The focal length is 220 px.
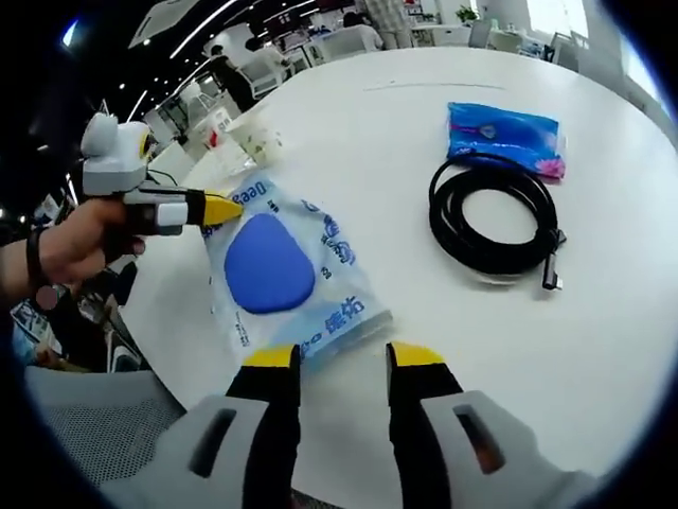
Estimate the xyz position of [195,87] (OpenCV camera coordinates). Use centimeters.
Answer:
(-20.8, -23.2, 20.1)

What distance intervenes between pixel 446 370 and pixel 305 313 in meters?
0.094

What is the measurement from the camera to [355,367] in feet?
0.392

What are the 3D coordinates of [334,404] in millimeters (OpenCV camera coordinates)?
(-5, 91, 110)

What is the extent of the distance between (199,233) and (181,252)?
0.135 ft

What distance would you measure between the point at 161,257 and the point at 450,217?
40.3cm

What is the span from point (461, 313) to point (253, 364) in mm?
114

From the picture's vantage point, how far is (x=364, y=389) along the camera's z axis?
0.110 m

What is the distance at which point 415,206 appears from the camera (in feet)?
0.551

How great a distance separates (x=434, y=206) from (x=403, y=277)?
5.8 cm

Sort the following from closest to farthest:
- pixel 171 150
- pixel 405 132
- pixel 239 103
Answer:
pixel 405 132
pixel 171 150
pixel 239 103

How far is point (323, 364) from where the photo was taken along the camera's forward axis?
127 mm

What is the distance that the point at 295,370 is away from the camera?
8.6 cm

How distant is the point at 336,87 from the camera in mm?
428

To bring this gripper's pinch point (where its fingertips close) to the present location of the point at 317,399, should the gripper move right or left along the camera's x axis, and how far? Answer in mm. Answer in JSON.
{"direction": "left", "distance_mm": 26}

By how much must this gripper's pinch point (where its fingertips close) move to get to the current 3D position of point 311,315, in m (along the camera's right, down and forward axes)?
(-0.030, -0.014, 0.011)

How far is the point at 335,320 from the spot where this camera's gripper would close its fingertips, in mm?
21

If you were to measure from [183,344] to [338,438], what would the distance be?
0.176 metres

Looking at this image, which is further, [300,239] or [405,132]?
[405,132]

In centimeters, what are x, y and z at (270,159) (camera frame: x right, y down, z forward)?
(-9.9, -12.7, 28.2)

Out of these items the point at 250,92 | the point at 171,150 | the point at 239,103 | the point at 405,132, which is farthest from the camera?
the point at 239,103

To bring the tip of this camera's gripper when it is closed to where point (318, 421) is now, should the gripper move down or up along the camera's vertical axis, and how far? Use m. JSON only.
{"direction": "down", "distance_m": 0.048}

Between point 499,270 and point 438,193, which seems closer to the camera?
point 499,270

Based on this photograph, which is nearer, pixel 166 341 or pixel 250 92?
pixel 166 341

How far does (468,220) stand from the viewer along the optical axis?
14.6 cm

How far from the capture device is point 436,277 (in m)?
0.133

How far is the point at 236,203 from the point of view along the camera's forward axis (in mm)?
211
